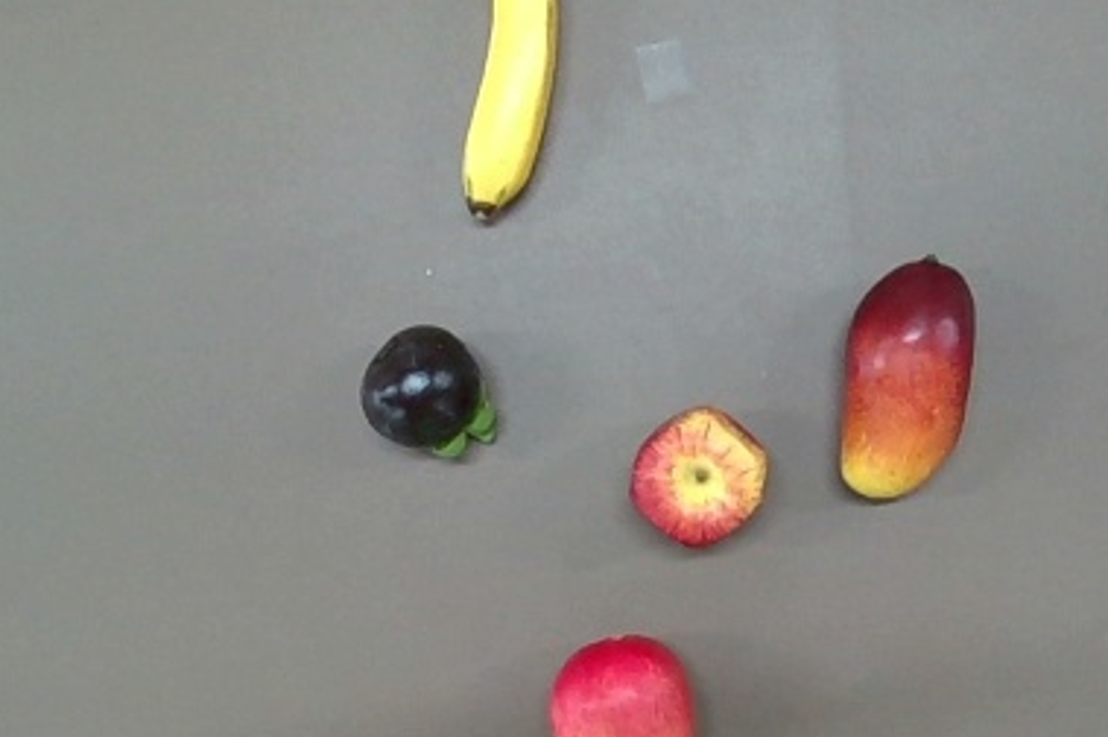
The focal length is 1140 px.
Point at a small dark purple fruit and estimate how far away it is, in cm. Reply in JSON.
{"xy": [419, 390], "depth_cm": 56.3}
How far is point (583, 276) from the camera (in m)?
0.61
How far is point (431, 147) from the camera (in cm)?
60.3
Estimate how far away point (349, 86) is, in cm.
60.1
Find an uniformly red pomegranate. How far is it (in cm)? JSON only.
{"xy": [624, 712], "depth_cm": 56.6}
